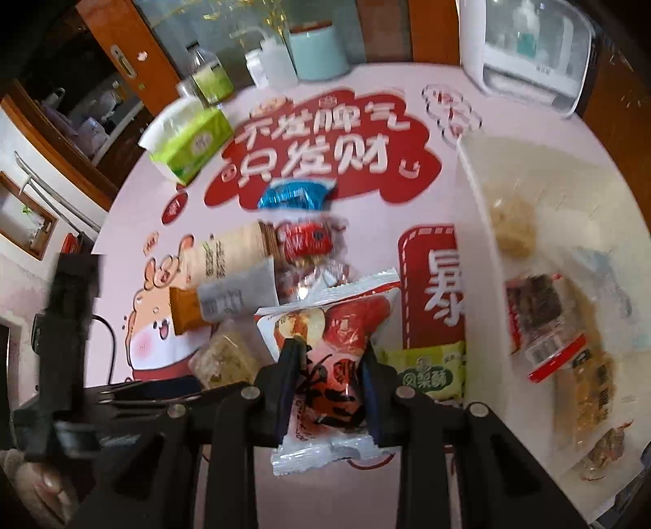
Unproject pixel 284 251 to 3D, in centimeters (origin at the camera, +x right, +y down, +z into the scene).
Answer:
(-3.9, -2.7, 22.8)

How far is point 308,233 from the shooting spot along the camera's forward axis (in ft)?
0.703

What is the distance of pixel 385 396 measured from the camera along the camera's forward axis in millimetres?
78

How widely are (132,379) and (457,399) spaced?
0.370m

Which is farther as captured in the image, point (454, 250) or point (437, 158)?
point (437, 158)

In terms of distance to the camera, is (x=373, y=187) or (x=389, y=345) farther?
(x=373, y=187)

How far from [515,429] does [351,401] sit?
177 mm

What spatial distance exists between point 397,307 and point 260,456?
0.604 ft

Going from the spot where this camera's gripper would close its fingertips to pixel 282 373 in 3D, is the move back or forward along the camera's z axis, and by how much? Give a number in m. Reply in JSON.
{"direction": "back", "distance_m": 0.040}

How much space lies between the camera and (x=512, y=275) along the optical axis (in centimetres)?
18.7

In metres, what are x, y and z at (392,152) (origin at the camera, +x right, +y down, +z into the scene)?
(0.082, -0.161, 0.275)

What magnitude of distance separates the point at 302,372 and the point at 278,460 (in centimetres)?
4.9

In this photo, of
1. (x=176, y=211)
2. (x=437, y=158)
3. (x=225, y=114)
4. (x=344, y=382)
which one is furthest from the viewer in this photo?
(x=225, y=114)

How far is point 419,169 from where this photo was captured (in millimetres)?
257

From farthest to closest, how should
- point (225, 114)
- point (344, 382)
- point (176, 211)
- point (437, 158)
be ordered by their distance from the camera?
point (225, 114) > point (176, 211) > point (437, 158) > point (344, 382)

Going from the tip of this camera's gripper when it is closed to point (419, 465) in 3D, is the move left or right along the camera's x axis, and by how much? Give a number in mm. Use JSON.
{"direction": "right", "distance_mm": 22}

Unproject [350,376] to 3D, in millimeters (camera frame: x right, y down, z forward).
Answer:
(10, 38, 94)

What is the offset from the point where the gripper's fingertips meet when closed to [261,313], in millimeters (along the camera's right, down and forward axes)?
(-41, -16, 21)

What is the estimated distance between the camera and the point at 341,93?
0.360 metres

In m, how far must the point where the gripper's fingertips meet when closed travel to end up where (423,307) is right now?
0.110

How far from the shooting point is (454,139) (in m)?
0.266

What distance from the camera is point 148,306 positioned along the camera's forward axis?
0.271 meters

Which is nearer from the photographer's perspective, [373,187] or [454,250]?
[454,250]

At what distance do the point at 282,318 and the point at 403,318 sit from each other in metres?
0.114

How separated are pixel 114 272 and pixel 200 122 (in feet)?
0.979

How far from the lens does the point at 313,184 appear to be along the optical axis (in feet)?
0.833

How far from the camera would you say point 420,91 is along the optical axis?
325 mm
